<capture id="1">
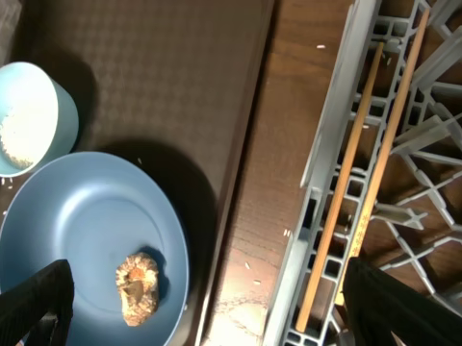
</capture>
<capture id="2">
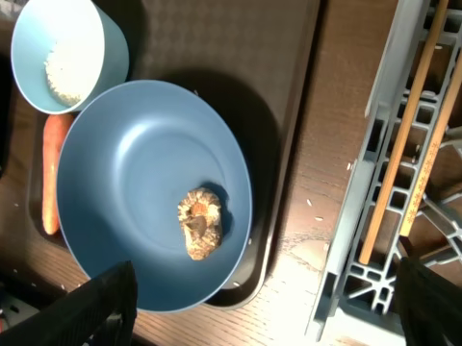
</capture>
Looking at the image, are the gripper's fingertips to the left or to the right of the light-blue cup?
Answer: right
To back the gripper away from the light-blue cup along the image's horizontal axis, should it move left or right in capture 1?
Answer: right
